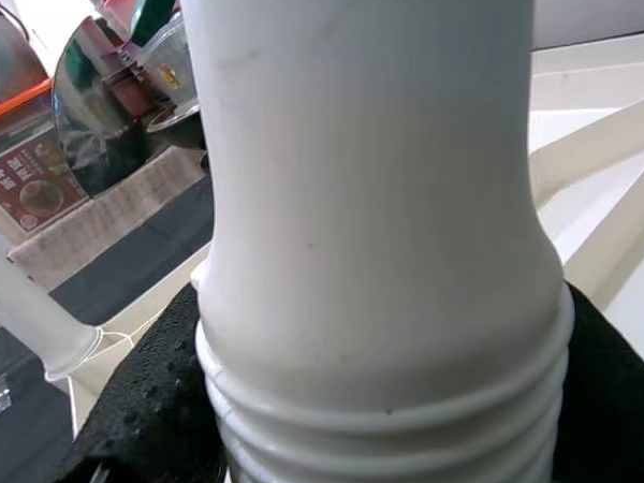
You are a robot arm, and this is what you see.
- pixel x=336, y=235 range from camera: 2.4 inches
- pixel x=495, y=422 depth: 2.5 inches
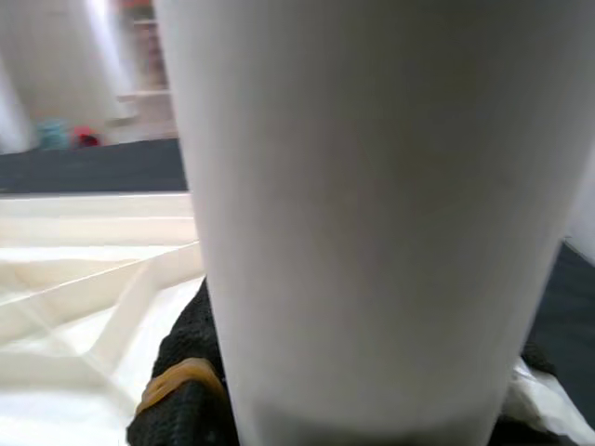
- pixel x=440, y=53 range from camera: 1.6 inches
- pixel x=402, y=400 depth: 2.4 inches
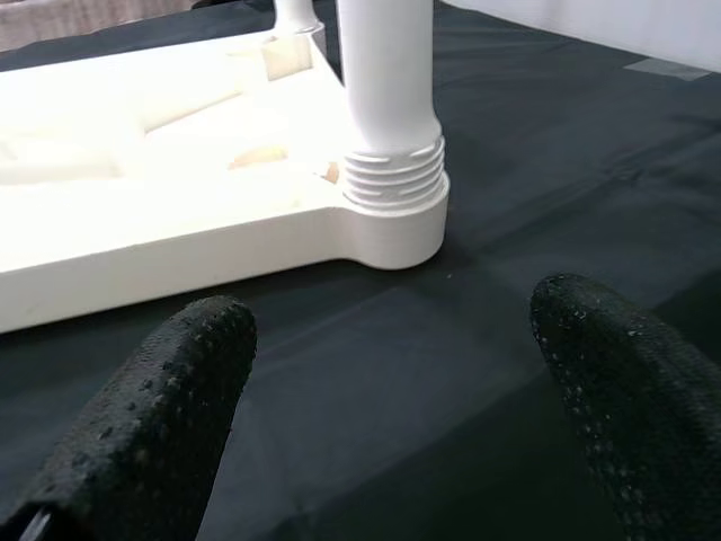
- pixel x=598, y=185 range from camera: 11.6 inches
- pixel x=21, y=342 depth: 9.4 inches
